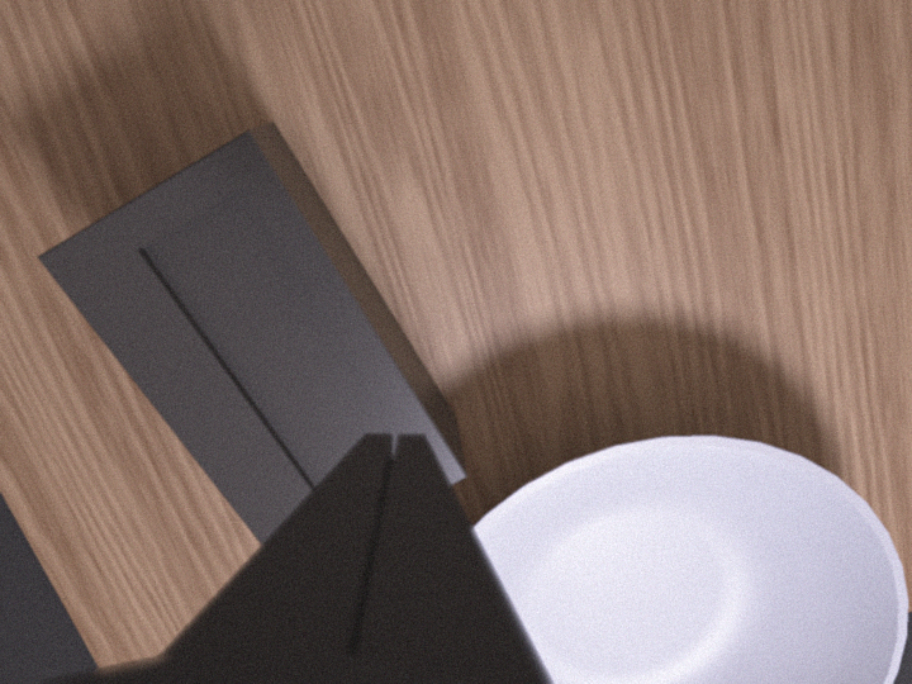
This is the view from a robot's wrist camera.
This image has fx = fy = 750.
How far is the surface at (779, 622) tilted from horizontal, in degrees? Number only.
38
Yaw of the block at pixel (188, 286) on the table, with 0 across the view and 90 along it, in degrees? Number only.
61
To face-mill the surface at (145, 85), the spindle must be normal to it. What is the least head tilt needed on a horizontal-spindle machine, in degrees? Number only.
90
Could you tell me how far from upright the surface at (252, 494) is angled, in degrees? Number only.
90
